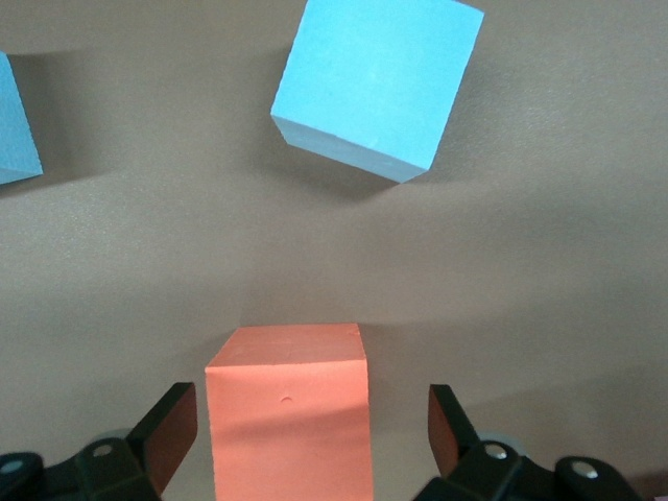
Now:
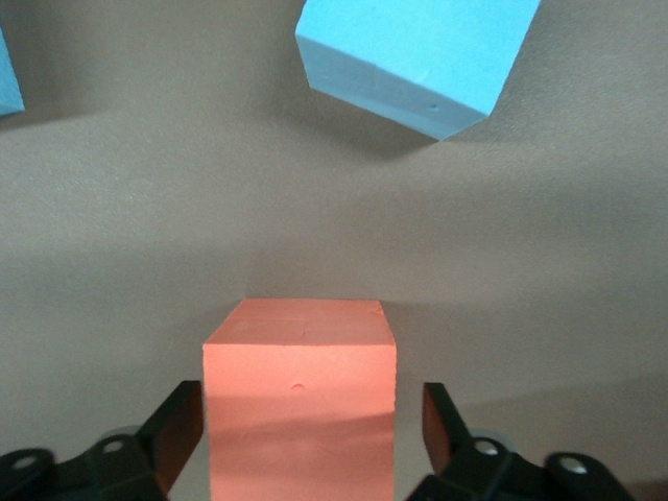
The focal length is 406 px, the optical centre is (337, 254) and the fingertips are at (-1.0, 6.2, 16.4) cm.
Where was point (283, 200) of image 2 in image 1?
[269, 240]
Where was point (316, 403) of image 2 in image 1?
[302, 413]
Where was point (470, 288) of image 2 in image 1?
[435, 308]
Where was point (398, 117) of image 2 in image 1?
[362, 166]
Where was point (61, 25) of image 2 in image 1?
[74, 102]
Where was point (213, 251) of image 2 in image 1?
[210, 287]
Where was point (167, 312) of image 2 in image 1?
[171, 343]
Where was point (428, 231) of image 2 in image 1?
[395, 260]
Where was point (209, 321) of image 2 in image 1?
[208, 349]
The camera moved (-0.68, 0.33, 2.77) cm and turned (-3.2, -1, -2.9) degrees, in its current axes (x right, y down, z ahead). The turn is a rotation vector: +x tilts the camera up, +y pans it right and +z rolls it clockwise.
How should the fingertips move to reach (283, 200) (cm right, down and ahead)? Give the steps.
In image 1: (269, 240)
Lens distortion: small
Without the rotation = (269, 240) rotated by (3.2, 1, 2.9) degrees = (277, 214)
Parallax in y = 214 - 200 = 14 px
Pixels from centre = 214 - 254 = -40 px
Depth = (focal length * move down - pixels from centre * move ahead) / parallax = (406 * 0.33 - (-40) * 2.77) / 14 = (133.98 - (-110.8)) / 14 = 244.78 / 14 = 17.5 cm
Right of the camera = (x - centre x) * depth / focal length = (283 - 337) * 17.5 / 406 = -2.3 cm
Down from the camera = (y - centre y) * depth / focal length = (200 - 254) * 17.5 / 406 = -2.3 cm
Offset = (right, down, depth) - fingertips = (-2.3, -2.3, 17.5) - (-1.0, 6.2, 16.4) = (-1.3, -8.5, 1.1) cm
Would closing now pinch that exact spot? no
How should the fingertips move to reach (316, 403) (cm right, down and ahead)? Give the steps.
In image 1: (302, 413)
Lens distortion: small
Without the rotation = (302, 413) rotated by (3.2, 1, 2.9) degrees = (302, 385)
Parallax in y = 385 - 403 = -18 px
Pixels from centre = 385 - 254 = 131 px
Depth = (focal length * move down - pixels from centre * move ahead) / parallax = (406 * 0.33 - 131 * 2.77) / (-18) = (133.98 - 362.87) / (-18) = -228.89 / (-18) = 12.7 cm
Right of the camera = (x - centre x) * depth / focal length = (316 - 337) * 12.7 / 406 = -0.7 cm
Down from the camera = (y - centre y) * depth / focal length = (403 - 254) * 12.7 / 406 = 4.7 cm
Offset = (right, down, depth) - fingertips = (-0.7, 4.7, 12.7) - (-1.0, 6.2, 16.4) = (0.3, -1.5, -3.7) cm
Would closing now pinch that exact spot? no
